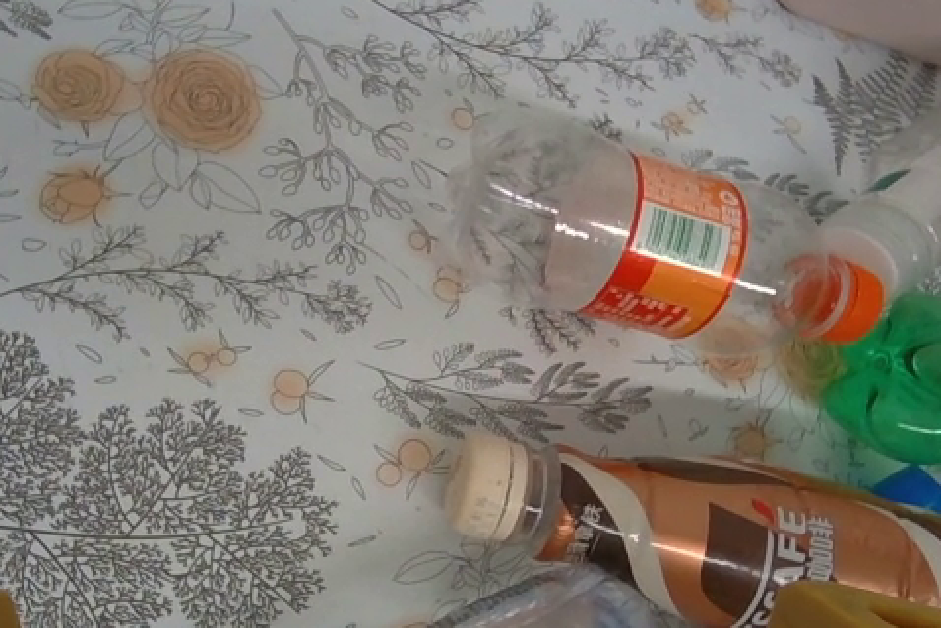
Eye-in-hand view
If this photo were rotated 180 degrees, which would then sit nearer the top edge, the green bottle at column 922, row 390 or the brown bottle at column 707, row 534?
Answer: the brown bottle
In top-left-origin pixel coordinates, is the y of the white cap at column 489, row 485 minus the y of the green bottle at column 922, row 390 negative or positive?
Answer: positive
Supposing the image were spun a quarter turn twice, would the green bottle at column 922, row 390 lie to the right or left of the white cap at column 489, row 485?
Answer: left
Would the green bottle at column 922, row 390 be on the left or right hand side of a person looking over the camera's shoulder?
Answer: right
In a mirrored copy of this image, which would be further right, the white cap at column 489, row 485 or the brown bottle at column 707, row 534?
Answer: the white cap
